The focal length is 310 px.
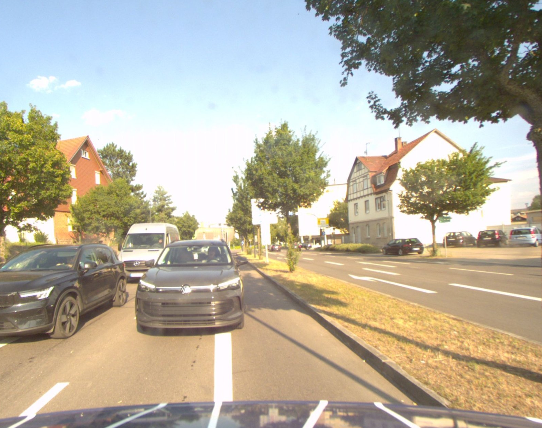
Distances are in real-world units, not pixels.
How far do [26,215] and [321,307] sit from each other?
16357 mm

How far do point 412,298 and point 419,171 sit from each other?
18400 millimetres

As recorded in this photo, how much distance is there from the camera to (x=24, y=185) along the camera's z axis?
1387cm

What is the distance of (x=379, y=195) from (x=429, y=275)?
25.0 m

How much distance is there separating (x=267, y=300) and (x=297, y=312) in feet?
5.29

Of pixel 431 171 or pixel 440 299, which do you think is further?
pixel 431 171

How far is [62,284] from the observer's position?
4821 millimetres

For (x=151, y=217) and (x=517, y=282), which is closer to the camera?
(x=517, y=282)

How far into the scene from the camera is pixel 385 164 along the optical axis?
40.3m

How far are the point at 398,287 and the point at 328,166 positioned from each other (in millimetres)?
5673

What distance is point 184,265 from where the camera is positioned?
6.85m

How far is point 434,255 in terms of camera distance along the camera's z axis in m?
24.4

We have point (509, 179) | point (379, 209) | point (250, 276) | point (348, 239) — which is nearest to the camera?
point (250, 276)

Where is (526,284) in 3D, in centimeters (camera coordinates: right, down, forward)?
(808, 236, 1145)

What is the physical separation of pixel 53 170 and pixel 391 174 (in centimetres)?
3262

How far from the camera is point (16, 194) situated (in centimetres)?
1374

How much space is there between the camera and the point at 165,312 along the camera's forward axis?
435cm

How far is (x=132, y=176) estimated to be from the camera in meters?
42.2

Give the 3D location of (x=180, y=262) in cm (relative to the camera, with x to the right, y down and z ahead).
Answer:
(-210, 111, 678)

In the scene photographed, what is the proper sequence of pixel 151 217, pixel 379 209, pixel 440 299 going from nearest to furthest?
pixel 440 299 < pixel 379 209 < pixel 151 217

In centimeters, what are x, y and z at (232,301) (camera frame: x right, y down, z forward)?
(-62, 136, 472)

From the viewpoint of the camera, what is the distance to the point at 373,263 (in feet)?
69.4
